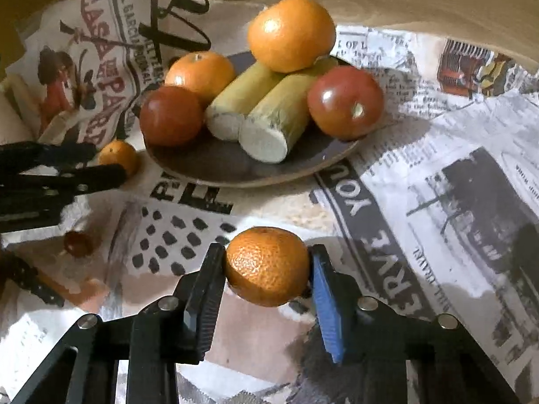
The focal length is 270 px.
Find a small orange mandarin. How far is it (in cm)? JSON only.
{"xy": [266, 266], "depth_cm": 10.0}
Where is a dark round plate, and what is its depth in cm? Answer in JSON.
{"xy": [316, 163], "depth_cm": 16.2}
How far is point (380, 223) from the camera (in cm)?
14.8
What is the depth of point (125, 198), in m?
0.20
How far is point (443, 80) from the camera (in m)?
0.24
